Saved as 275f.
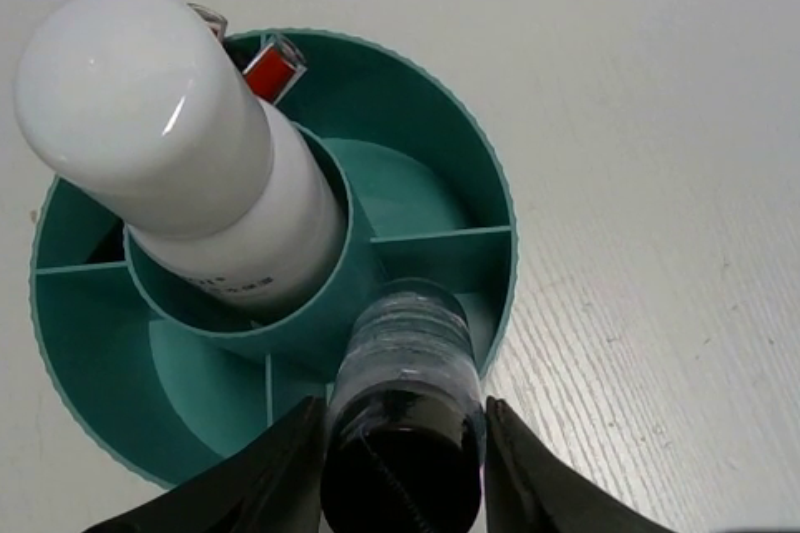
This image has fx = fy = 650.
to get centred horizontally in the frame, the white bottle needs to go right.
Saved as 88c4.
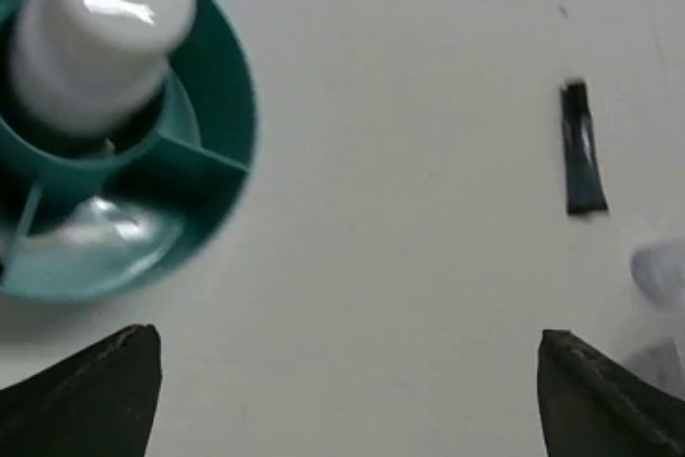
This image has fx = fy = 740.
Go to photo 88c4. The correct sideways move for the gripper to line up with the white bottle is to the right.
